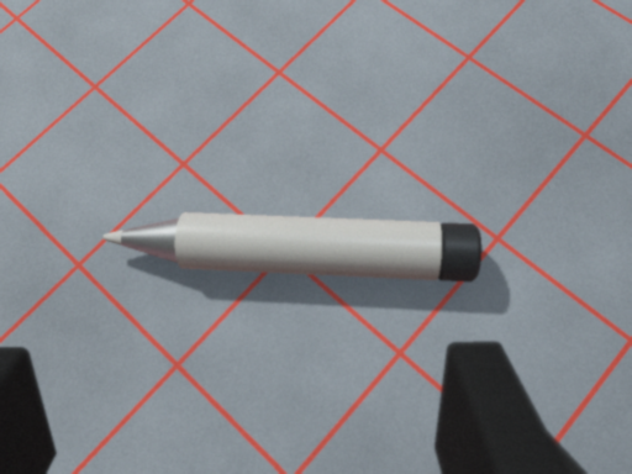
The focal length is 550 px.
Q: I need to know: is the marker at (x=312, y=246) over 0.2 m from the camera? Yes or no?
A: No
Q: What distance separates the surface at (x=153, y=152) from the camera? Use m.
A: Roughly 0.158 m
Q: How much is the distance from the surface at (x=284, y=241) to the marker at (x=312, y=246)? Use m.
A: Roughly 0.007 m
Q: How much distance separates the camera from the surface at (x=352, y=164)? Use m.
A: Roughly 0.153 m
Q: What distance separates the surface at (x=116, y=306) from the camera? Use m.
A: Roughly 0.145 m
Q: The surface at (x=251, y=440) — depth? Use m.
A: Roughly 0.132 m
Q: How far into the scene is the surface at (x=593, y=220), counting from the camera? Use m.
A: Roughly 0.144 m
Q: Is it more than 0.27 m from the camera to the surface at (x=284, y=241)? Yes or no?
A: No
